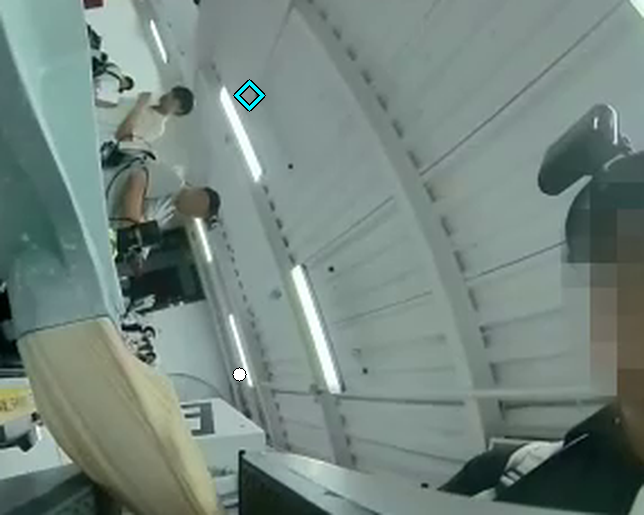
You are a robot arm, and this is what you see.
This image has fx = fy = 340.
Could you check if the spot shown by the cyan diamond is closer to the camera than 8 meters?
Yes.
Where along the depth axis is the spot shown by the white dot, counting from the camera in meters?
Approximately 5.11 meters.
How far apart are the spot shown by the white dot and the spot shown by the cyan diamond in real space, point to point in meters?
Approximately 4.02 meters.
